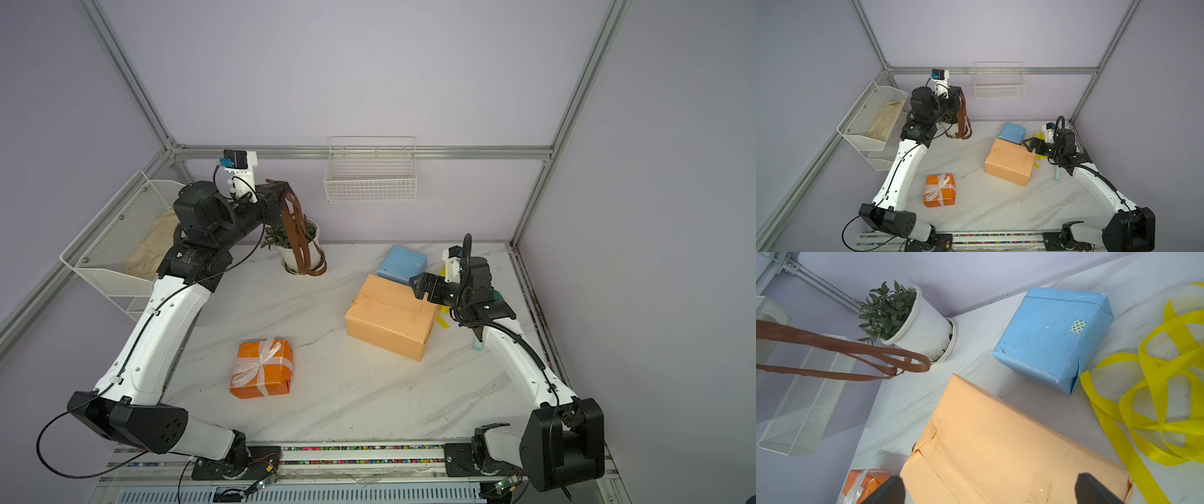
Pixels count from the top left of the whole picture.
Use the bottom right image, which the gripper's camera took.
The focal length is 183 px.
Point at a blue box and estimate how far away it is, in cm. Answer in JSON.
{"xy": [1051, 339], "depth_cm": 26.9}
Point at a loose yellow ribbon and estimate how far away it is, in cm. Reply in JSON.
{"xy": [1158, 383], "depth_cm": 22.4}
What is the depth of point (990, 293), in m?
0.526
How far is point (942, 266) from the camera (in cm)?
48.0
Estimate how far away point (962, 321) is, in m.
0.562
